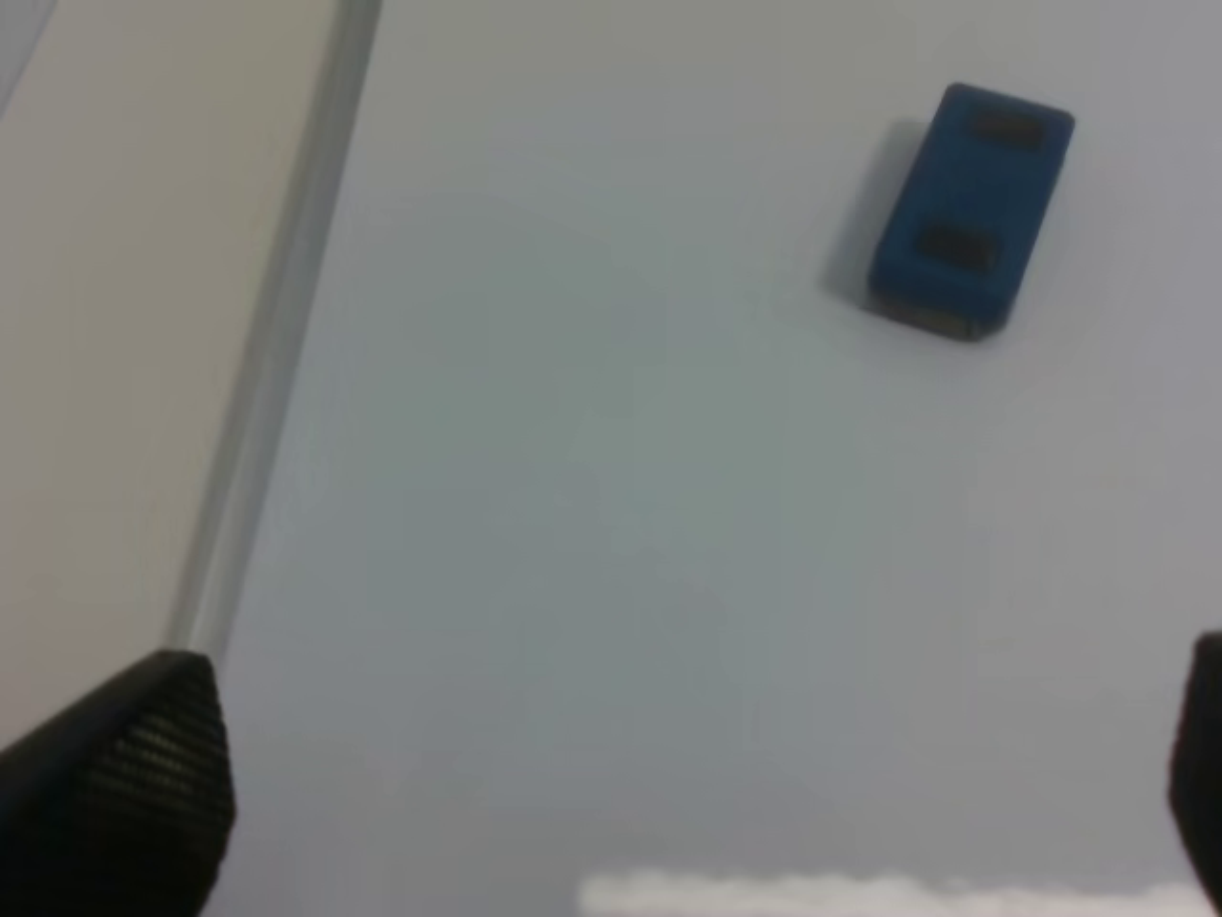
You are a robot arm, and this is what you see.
[request] Would a ruler show the eraser seen at <970, 207> as wider than 3 in? (yes/no)
[reply] no
[request] How long is it, the eraser seen at <970, 207>? Give it in inches.
[reply] 4.0 in, roughly.
[request] How far away from the viewer does the eraser seen at <970, 207> sit? Give it in inches.
[reply] Around 17.6 in.
